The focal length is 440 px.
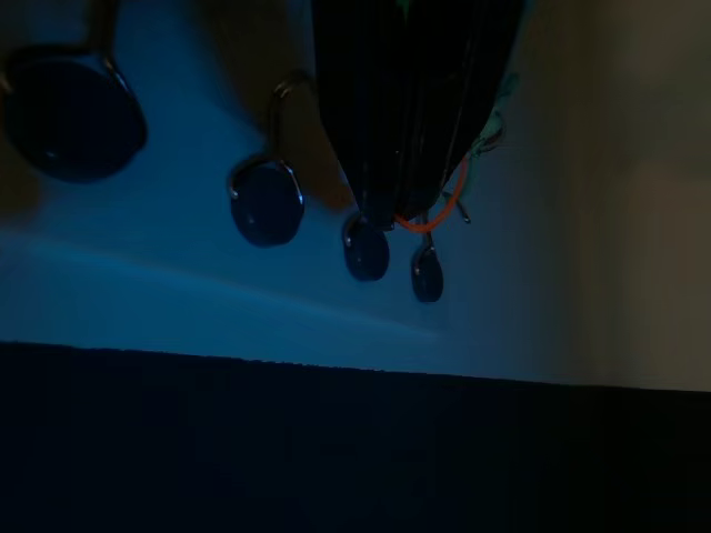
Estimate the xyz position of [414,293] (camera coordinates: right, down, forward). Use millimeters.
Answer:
(23, 7, 165)

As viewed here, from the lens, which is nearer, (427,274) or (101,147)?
(101,147)

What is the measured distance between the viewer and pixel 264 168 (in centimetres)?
10.6

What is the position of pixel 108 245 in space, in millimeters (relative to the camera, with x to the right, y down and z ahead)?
(-44, -5, 78)

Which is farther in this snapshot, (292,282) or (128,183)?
(292,282)

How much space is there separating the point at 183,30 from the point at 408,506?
157mm

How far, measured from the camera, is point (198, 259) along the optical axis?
92 millimetres

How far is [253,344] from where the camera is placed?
10.4 centimetres

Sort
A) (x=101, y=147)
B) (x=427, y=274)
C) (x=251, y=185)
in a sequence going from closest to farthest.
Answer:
1. (x=101, y=147)
2. (x=251, y=185)
3. (x=427, y=274)

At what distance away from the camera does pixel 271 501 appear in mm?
108

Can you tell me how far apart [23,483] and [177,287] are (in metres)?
0.040

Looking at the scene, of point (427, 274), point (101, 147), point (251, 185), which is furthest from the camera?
point (427, 274)

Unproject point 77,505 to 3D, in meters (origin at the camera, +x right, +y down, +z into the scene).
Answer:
(-0.048, 0.040, 0.076)

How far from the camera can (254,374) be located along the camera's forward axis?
0.105 meters

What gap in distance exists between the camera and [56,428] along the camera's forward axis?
0.241 ft

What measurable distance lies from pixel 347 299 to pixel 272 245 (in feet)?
0.110

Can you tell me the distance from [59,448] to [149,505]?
0.022m

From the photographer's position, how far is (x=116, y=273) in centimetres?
7.9

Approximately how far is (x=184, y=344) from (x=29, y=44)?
57mm

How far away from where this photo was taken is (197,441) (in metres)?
0.093

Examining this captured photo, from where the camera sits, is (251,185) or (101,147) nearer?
(101,147)

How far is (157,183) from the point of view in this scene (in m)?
0.085
